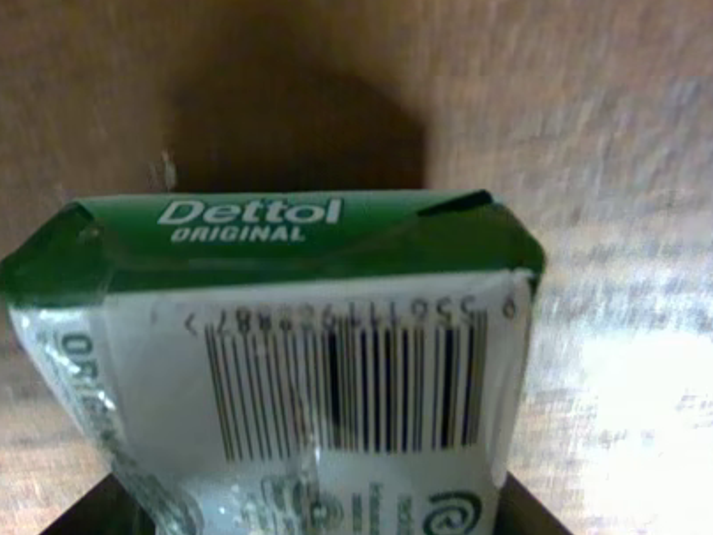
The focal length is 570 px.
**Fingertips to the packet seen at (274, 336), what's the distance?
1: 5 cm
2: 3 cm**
1

